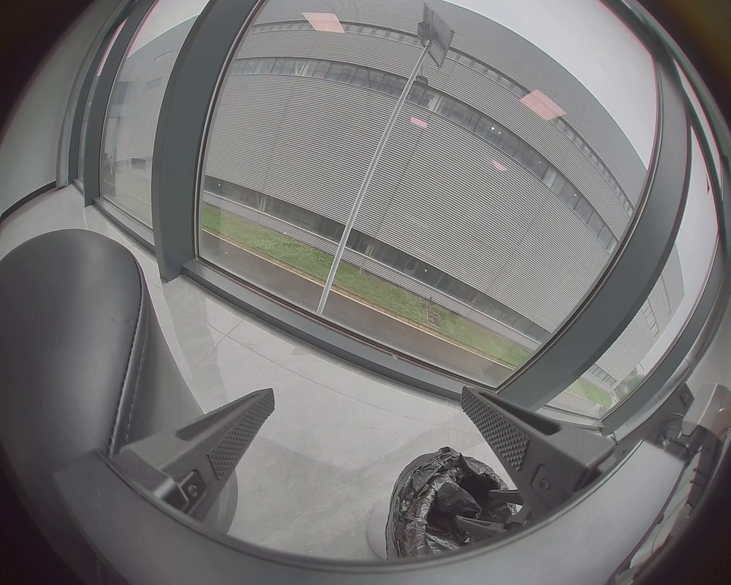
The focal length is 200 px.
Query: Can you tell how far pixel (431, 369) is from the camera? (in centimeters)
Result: 68.8 centimeters
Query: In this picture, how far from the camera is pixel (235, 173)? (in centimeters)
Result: 46.5 centimeters
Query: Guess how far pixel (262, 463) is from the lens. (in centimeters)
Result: 30.3 centimeters
